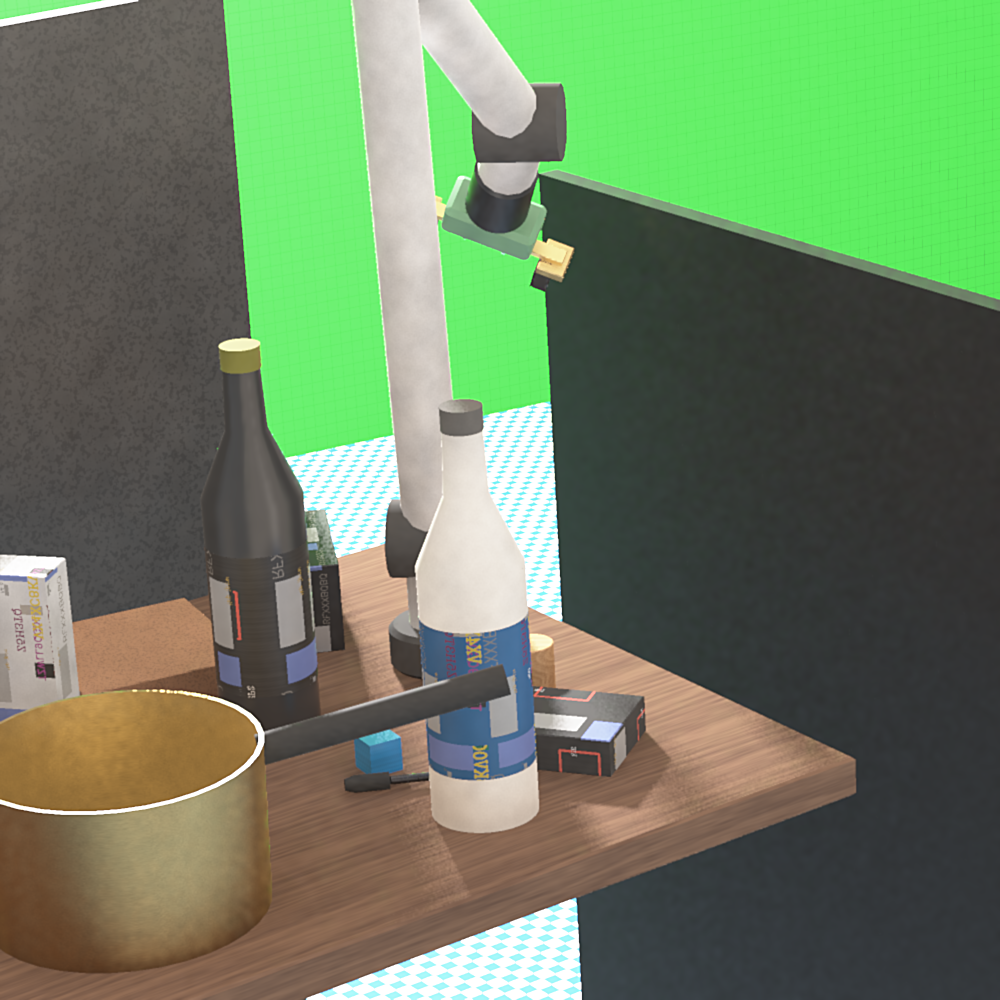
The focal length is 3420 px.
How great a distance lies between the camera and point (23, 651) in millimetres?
2383

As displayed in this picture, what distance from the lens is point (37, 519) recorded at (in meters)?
2.992

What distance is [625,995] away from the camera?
314.8 cm

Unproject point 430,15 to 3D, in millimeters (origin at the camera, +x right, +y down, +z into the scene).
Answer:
(-50, -351, 2480)

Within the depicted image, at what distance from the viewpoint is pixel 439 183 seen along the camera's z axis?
225.41 inches

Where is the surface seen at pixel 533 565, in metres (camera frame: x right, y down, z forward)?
(0.051, 0.100, 5.206)

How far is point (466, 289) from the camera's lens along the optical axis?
19.050ft

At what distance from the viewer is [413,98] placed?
96.73 inches

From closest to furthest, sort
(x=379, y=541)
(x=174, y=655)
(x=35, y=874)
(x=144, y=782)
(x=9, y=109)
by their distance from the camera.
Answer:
1. (x=35, y=874)
2. (x=144, y=782)
3. (x=174, y=655)
4. (x=9, y=109)
5. (x=379, y=541)

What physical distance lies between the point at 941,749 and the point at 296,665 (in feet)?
1.714

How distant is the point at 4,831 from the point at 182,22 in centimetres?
97.7

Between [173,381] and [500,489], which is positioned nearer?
[173,381]

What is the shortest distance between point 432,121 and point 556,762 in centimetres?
332.6

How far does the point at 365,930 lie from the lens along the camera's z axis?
2250mm

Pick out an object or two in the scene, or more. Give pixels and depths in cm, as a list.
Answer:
- cube [379, 753]: 247.4 cm
- bottle [258, 558]: 248.8 cm

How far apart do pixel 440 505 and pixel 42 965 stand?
40.9 centimetres

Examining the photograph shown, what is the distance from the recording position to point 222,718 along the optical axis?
2.333m

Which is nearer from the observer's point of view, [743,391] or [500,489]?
[743,391]
